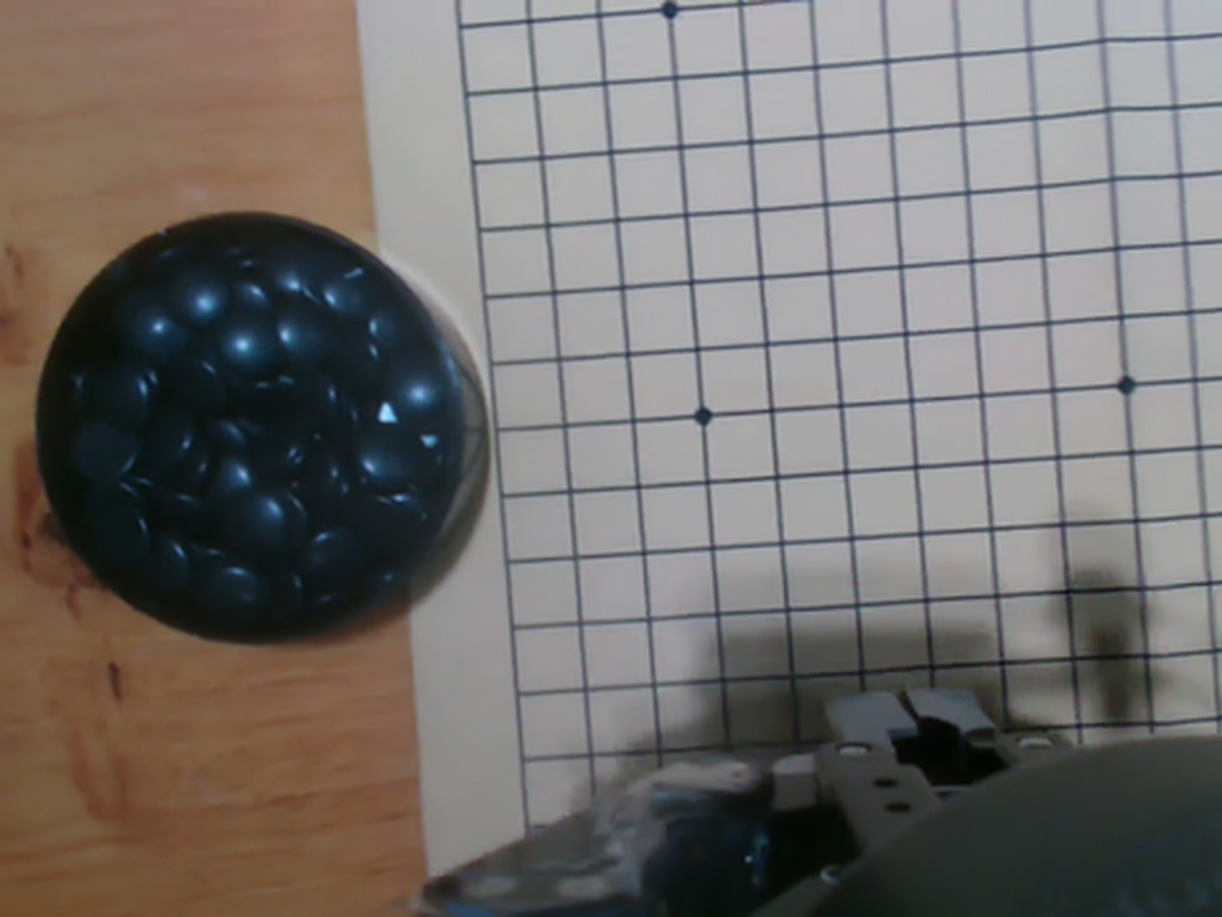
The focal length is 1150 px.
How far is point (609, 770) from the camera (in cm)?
39.6
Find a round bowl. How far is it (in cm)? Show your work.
Location: (255, 426)
Edges: (92, 279), (412, 582)
Apparent span = √((412 − 92)² + (582 − 279)²) = 441 px
Real span ≈ 13.3 cm
Depth = focal length × real span / apparent span = 1150 × 13.3 / 441 = 34.7 cm
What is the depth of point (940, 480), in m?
0.390
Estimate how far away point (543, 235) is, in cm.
39.1
